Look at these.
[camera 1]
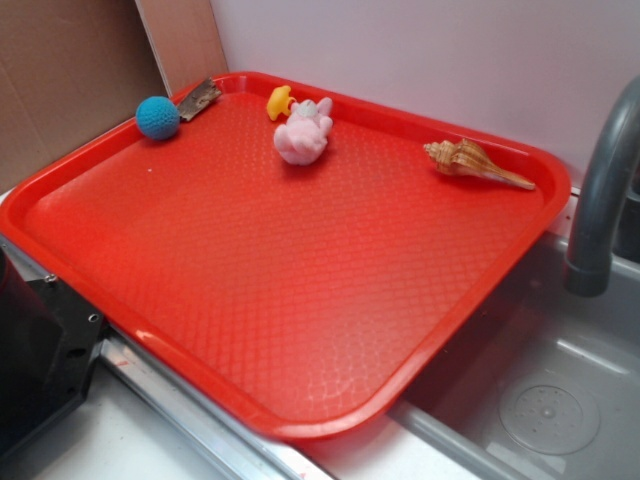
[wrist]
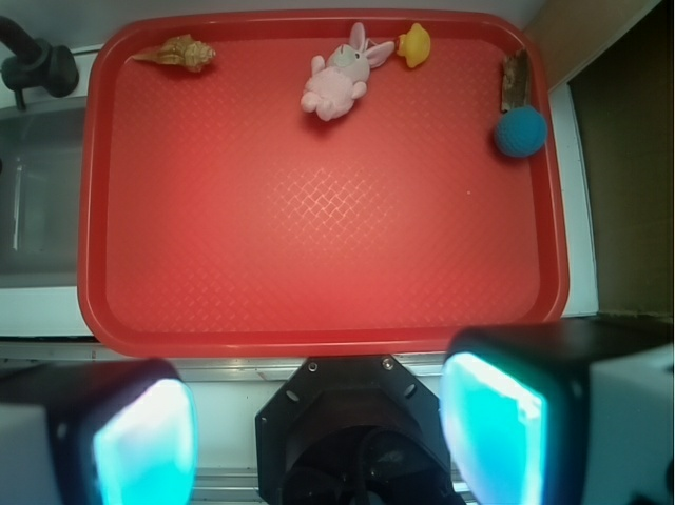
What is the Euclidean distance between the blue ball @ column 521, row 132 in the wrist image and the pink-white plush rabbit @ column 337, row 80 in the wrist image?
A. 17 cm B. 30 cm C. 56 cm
A
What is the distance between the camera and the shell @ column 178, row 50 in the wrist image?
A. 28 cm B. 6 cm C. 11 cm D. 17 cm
A
